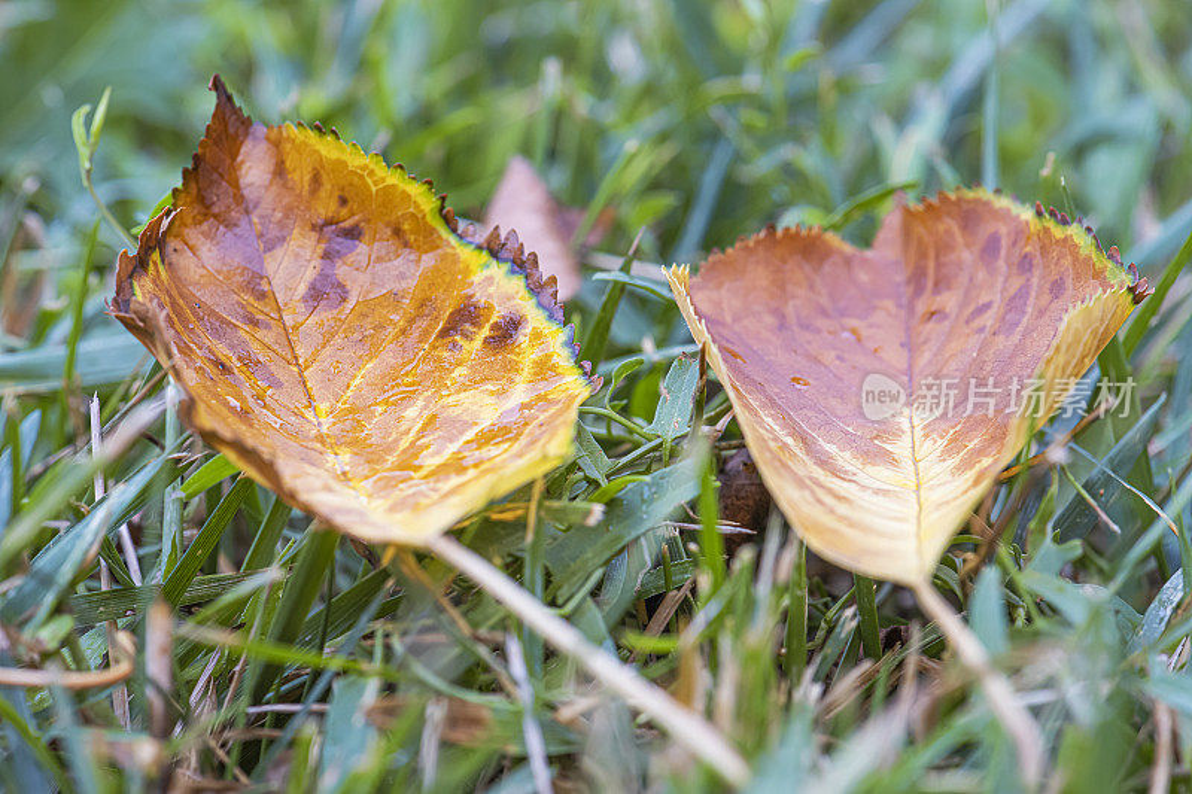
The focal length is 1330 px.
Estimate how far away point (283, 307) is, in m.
0.142
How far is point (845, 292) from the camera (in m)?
0.155
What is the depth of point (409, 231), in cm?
14.4
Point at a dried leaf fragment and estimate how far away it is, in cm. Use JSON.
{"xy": [349, 332], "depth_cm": 14.1}
